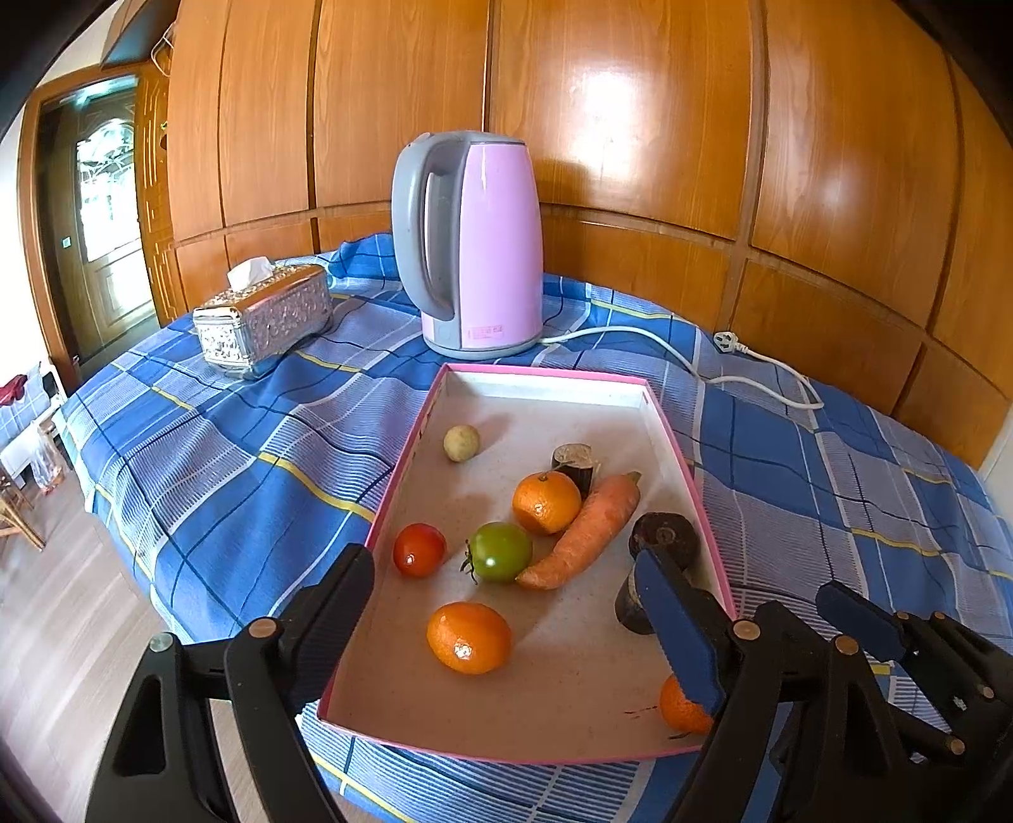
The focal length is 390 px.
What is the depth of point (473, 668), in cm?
15.0
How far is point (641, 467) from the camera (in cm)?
28.5
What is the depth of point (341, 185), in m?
0.571
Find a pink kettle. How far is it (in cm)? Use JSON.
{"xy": [466, 221], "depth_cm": 32.4}
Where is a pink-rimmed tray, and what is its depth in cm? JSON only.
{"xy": [575, 696], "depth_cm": 15.5}
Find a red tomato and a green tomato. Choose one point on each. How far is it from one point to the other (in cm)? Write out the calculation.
Red tomato: pixel (420, 547), depth ≈ 19.8 cm
Green tomato: pixel (501, 547), depth ≈ 19.3 cm
Offset across the image ≈ 4.3 cm
Depth offset = 19.8 − 19.3 = 0.5 cm
Total distance = √(offset across the image² + depth offset²) = √(4.3² + 0.5²) = 4.3 cm
